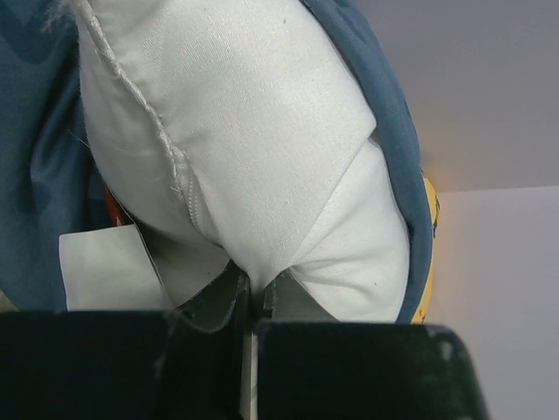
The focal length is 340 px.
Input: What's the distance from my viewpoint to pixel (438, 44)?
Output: Approximately 54.7 cm.
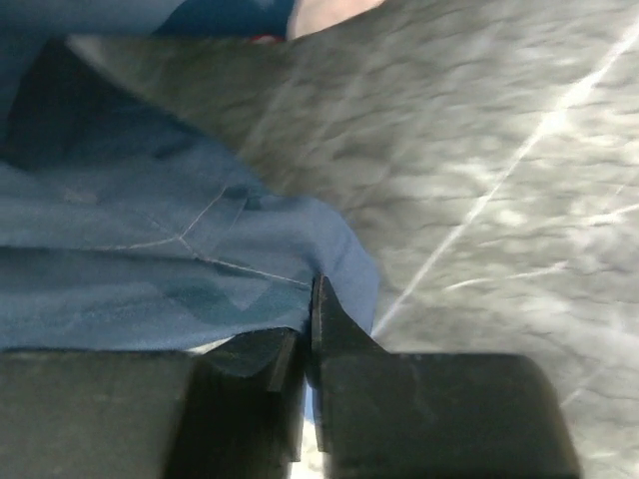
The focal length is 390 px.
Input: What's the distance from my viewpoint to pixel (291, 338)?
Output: Approximately 8.8 cm.
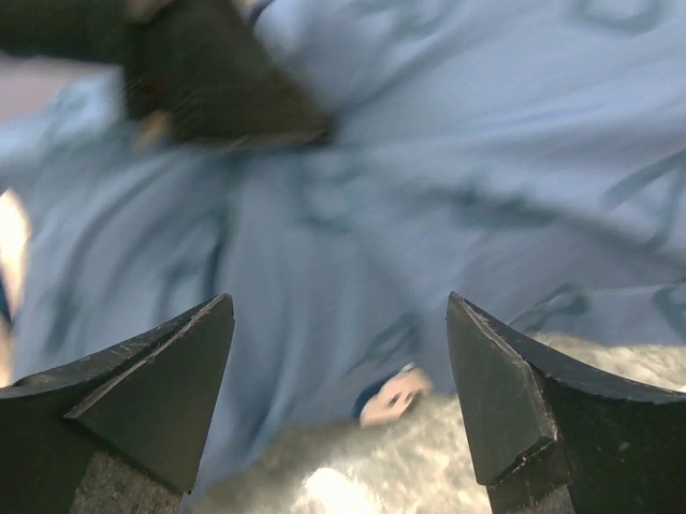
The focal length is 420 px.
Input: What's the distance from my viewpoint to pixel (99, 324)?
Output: Approximately 23.4 cm.
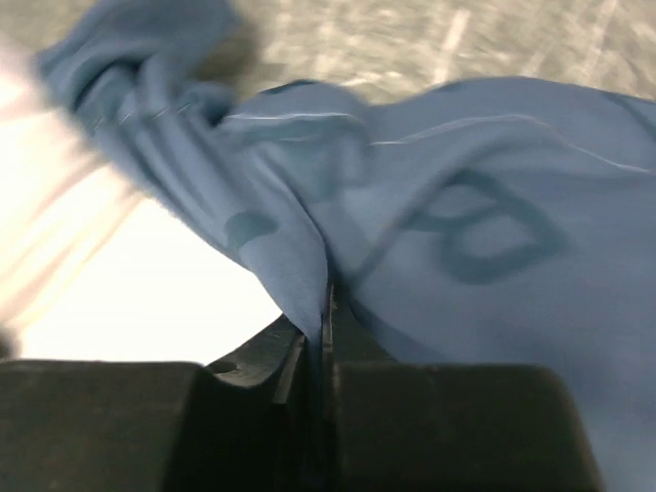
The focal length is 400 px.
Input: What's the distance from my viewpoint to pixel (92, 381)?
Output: Approximately 3.3 cm.
